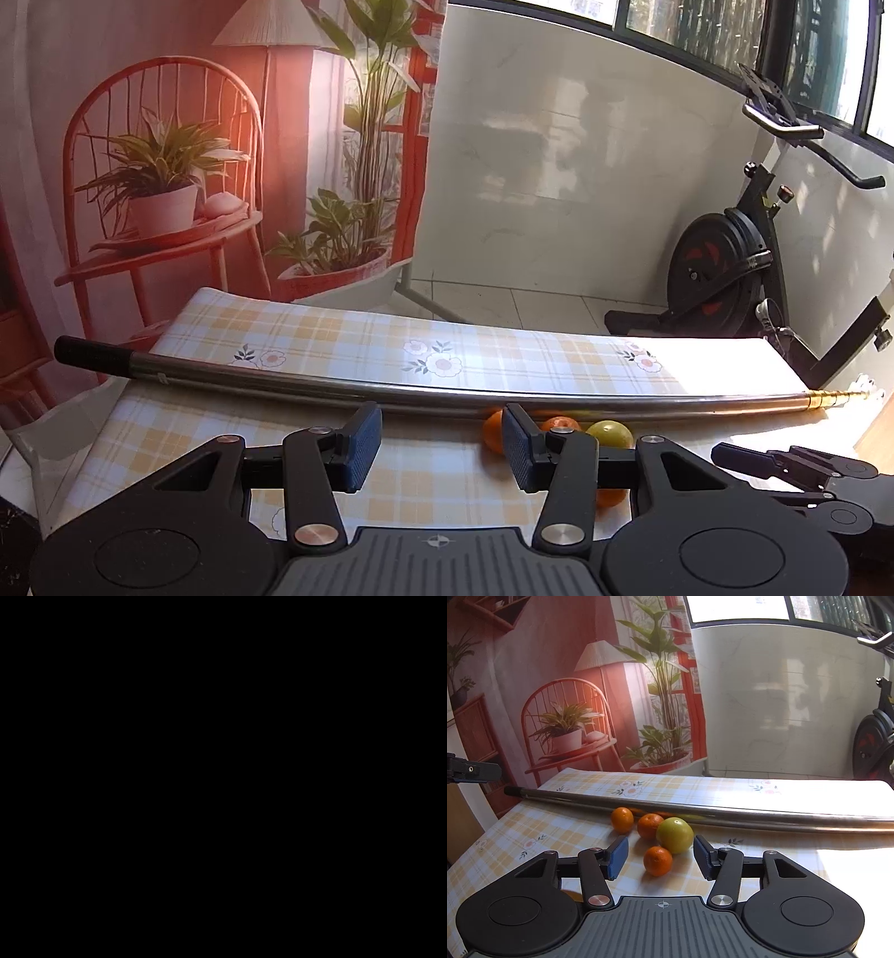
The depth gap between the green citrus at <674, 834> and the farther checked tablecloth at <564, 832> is 94 mm.
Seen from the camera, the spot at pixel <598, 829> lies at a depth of 338 mm.
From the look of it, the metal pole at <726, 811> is 278 mm from the camera.
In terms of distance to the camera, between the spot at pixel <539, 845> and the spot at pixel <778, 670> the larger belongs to the spot at pixel <778, 670>.
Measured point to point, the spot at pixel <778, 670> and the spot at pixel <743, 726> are 437 mm apart.
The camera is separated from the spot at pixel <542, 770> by 878 mm.
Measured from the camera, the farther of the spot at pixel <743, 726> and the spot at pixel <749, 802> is the spot at pixel <743, 726>.
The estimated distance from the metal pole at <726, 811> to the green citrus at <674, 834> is 83 mm.
